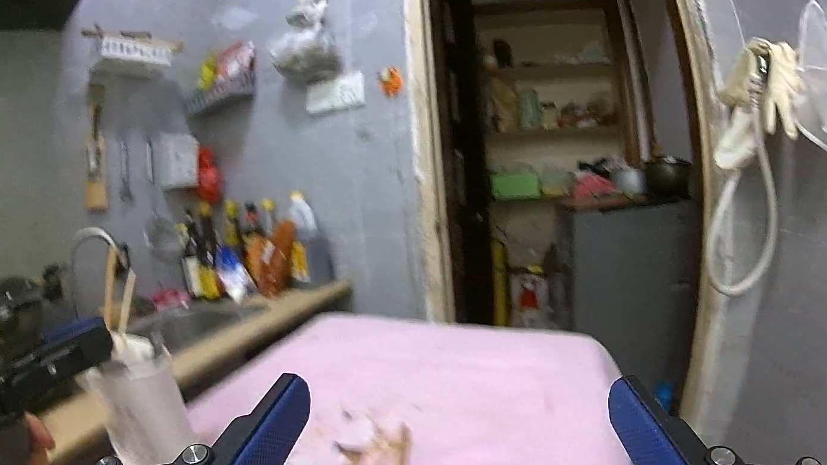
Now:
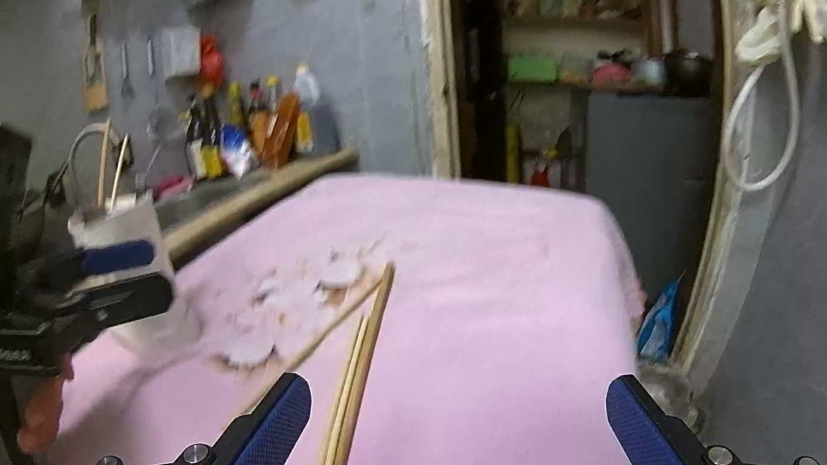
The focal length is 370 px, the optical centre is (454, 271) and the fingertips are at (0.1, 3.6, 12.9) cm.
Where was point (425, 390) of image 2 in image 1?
out of view
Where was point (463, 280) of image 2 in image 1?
[478, 443]
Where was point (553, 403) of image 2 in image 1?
out of view
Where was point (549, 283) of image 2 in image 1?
[558, 442]
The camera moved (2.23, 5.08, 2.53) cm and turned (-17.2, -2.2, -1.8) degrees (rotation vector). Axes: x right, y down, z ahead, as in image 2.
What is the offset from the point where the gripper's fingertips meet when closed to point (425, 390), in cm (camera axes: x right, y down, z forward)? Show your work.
Match in image 1: out of view, so can't triangulate
Depth ~ 20.6 cm
Right of the camera ~ -1.7 cm
Down from the camera ~ 6.9 cm
From the fingertips = (right, down, depth) - fingertips = (-1.7, 6.9, 20.6) - (0.1, 3.6, 12.9) = (-1.8, 3.3, 7.7) cm
Is that point where the fingertips would close? no
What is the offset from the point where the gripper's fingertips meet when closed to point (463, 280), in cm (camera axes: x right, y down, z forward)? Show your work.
Match in image 1: (478, 443)
Lens distortion: too large to triangulate
Depth ~ 30.9 cm
Right of the camera = (x - centre x) * depth / focal length = (463 - 454) * 30.9 / 370 = 0.8 cm
Down from the camera = (y - centre y) * depth / focal length = (280 - 271) * 30.9 / 370 = 0.8 cm
From the fingertips = (right, down, depth) - fingertips = (0.8, 0.8, 30.9) - (0.1, 3.6, 12.9) = (0.7, -2.8, 18.0) cm
Is that point where the fingertips would close? no
